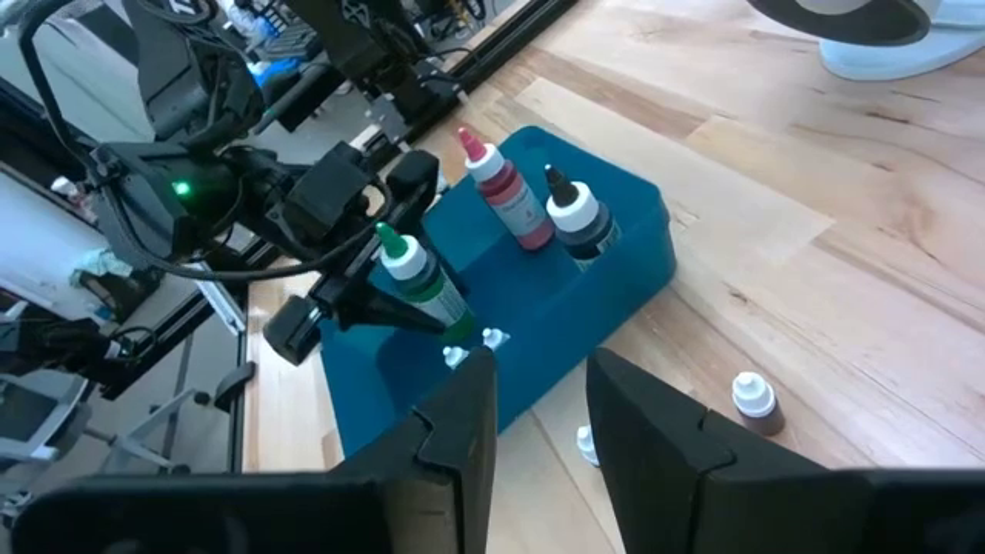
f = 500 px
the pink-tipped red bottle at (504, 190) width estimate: 3.3 cm
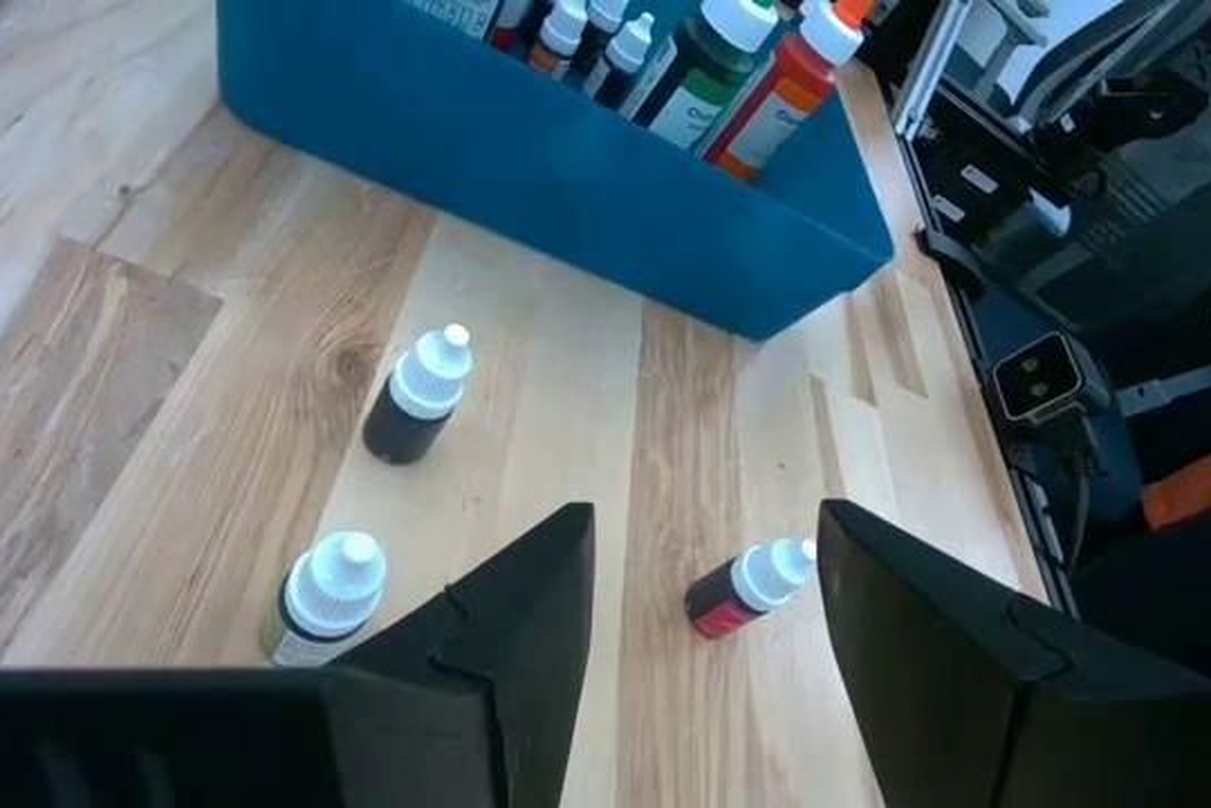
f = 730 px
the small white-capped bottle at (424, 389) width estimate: 1.7 cm
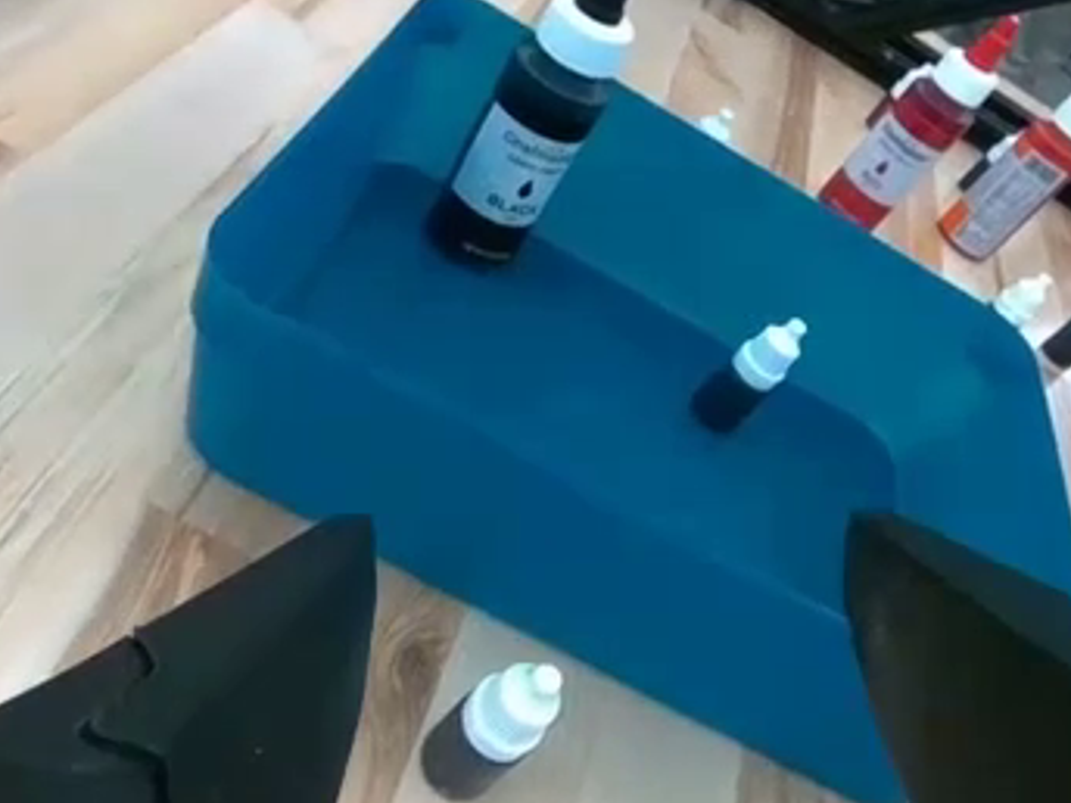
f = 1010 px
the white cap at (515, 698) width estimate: 2.1 cm
